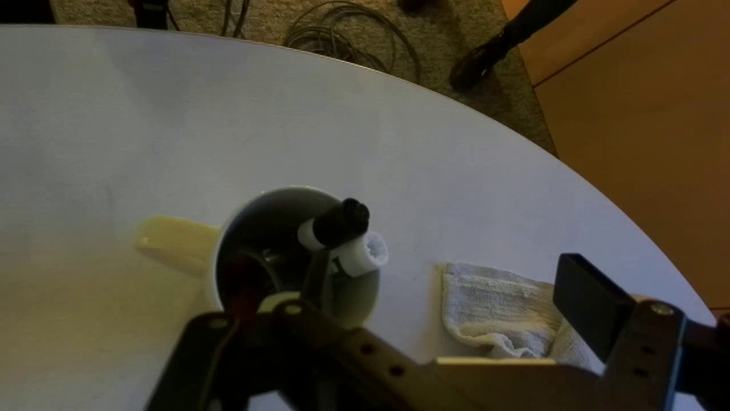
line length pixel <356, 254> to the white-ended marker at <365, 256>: 0.005 m
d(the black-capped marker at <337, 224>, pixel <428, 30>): 1.514 m
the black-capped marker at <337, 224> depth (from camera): 0.190 m
